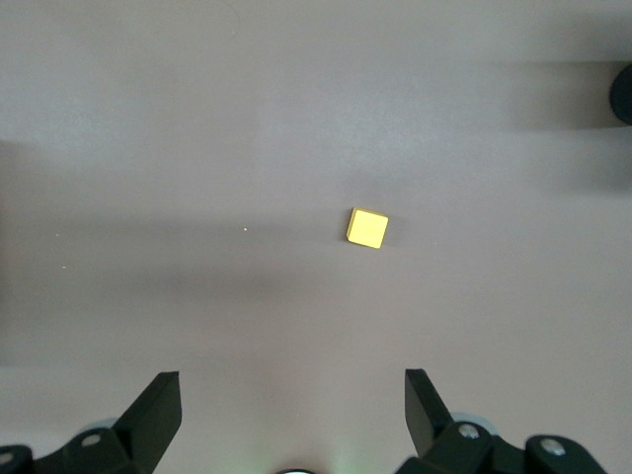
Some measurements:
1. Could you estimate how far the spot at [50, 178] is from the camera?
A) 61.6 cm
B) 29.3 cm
A
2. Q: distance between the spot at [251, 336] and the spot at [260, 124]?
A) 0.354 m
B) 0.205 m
A
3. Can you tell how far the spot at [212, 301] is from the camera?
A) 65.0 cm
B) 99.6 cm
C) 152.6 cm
A
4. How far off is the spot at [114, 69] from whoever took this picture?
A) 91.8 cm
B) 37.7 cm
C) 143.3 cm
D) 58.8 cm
D
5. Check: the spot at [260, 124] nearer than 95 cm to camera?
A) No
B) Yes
B
